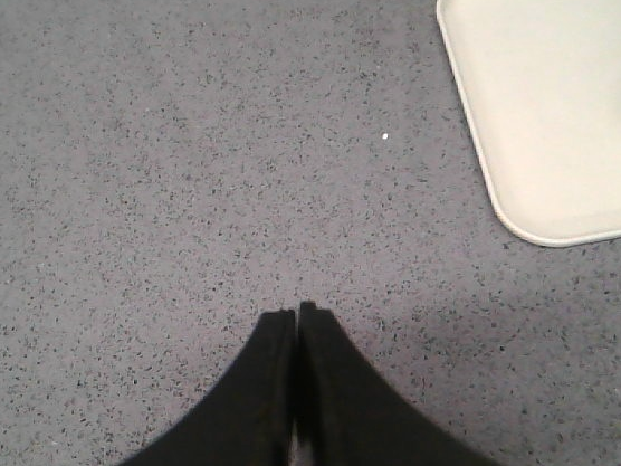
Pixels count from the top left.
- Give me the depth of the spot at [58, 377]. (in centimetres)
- 35.2 cm
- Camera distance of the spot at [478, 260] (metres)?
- 0.331 m
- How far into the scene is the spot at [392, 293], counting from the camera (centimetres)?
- 33.3 cm
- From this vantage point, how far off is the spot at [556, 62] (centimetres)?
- 37.4 cm
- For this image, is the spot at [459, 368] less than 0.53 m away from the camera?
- yes
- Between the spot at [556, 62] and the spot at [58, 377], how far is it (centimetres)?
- 38.9 cm
